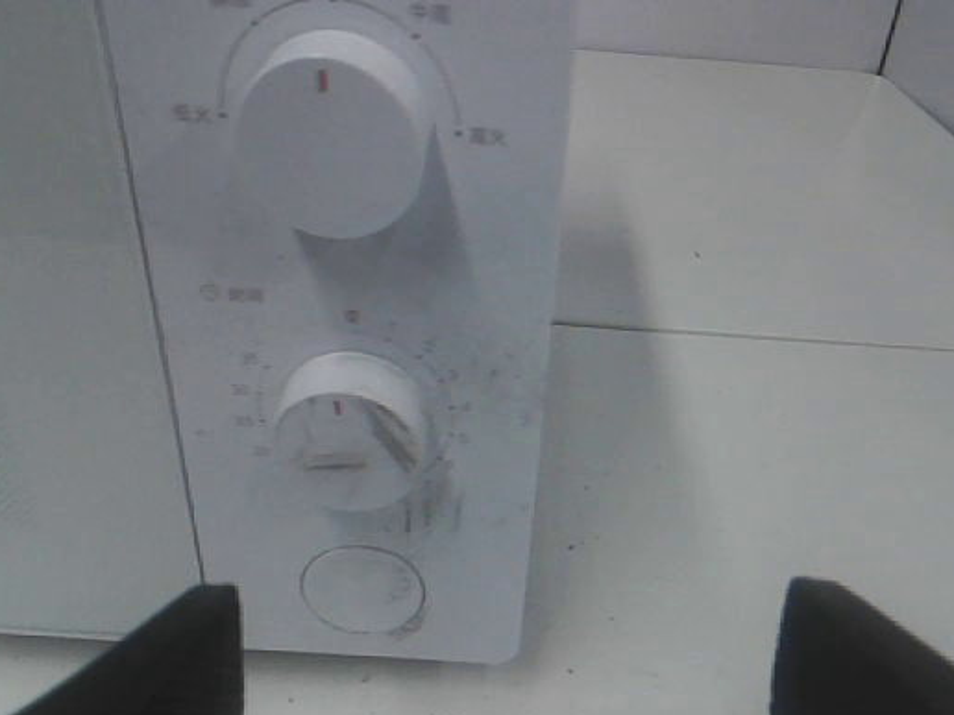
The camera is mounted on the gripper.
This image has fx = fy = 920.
Prompt: Looking at this photo, what's the depth of the button (m)? Round it. Number only.
Response: 0.27

Prompt: Determine whether the button is narrower than 0.071 m. Yes or no?
Response: Yes.

